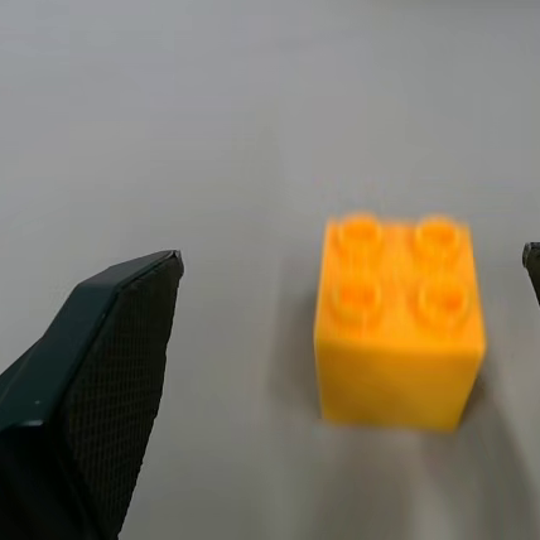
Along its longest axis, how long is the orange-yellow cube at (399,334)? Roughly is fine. 5 cm
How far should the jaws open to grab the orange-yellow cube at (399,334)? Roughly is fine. 3 cm
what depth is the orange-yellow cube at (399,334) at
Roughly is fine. 10 cm
